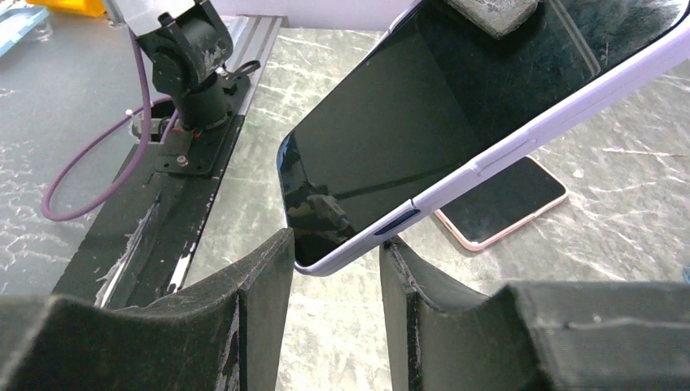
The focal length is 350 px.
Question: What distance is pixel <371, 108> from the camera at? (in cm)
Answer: That's 13.4 cm.

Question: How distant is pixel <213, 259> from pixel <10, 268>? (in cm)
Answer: My estimate is 19.9 cm.

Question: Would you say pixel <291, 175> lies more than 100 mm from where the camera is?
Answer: yep

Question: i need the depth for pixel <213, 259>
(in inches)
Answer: The depth is 14.1 in.

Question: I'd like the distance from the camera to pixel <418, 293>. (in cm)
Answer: I'd say 8.0 cm.

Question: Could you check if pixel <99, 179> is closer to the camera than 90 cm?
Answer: yep

